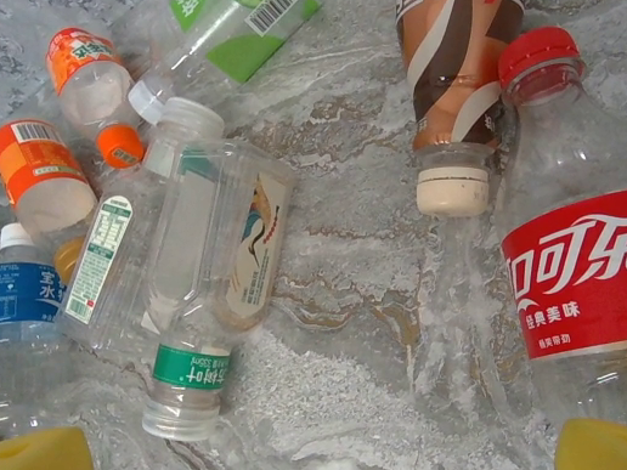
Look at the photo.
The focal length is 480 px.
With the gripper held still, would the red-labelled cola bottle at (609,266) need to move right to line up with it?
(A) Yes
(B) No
B
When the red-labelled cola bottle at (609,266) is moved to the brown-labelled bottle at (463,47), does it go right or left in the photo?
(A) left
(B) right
A
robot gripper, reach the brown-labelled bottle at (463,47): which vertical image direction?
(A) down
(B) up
B
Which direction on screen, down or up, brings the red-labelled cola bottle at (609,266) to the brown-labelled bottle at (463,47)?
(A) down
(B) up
B
